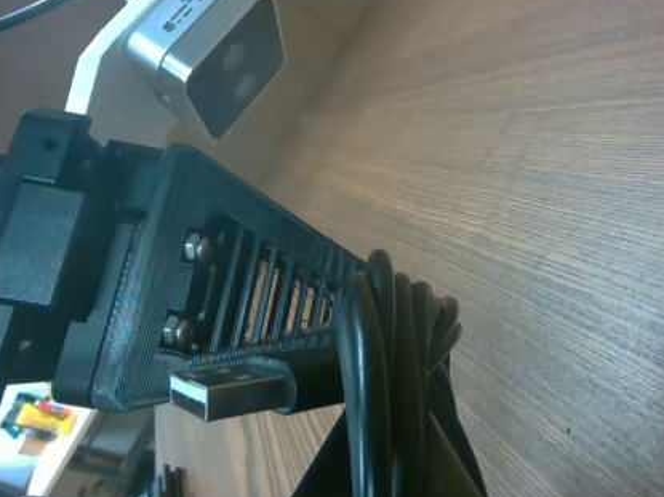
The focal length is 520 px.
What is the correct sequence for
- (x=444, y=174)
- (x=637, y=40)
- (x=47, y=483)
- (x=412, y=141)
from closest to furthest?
(x=637, y=40) → (x=444, y=174) → (x=412, y=141) → (x=47, y=483)

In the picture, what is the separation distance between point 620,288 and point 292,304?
0.157 meters

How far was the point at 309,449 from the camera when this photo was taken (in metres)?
0.381

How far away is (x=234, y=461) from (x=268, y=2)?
424 mm

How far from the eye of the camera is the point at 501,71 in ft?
1.301

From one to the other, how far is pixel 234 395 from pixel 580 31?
0.339 meters

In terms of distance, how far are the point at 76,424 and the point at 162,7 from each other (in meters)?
2.303

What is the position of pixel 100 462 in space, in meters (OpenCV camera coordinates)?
(-0.916, 0.856, 2.189)

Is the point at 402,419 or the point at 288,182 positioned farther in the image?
the point at 288,182

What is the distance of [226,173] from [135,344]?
4.6 cm

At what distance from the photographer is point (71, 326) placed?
4.89 inches

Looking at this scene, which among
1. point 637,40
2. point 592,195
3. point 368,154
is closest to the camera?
point 592,195

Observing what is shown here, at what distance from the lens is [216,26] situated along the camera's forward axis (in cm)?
16.0

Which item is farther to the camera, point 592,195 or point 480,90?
point 480,90

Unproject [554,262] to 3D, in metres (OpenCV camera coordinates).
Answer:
(0.116, 0.008, 0.259)

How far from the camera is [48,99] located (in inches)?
32.68

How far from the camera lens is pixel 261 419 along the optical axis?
1.558 feet

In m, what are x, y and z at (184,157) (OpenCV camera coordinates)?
(-0.035, -0.022, 0.131)

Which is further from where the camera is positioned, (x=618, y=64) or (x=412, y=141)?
(x=412, y=141)

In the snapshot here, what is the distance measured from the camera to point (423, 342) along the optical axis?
0.086 meters

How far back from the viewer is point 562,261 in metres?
0.255

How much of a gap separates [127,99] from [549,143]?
9.45 inches

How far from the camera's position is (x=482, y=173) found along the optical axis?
0.354m
